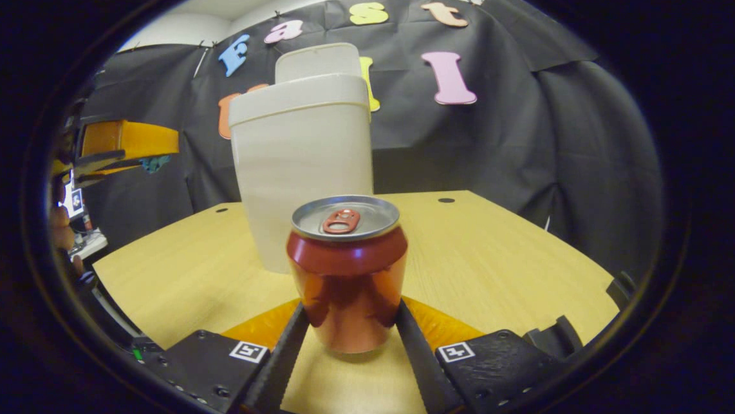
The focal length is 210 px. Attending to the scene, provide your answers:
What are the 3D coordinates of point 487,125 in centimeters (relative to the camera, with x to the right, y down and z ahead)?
(46.4, -35.2, 63.3)

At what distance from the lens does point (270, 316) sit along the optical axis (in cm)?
9.8

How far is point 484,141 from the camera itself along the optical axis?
65.9cm

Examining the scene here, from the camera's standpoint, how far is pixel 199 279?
25.1 centimetres

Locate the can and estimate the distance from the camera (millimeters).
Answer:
(347, 271), 79 millimeters

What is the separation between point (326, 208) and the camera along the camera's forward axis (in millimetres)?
107

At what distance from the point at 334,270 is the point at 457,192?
764 millimetres

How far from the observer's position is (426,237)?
0.399 meters

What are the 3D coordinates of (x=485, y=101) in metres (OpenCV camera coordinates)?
(0.465, -0.463, 0.598)

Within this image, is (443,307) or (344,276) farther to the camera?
(443,307)

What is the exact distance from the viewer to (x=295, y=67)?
13.52 inches

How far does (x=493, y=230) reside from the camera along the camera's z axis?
38.8cm

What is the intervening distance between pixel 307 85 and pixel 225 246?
0.423 meters

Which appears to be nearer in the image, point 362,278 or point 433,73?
point 362,278

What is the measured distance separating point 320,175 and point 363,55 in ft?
2.583

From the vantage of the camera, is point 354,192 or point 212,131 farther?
point 212,131

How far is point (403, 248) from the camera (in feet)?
0.300

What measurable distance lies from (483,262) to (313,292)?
0.288 metres
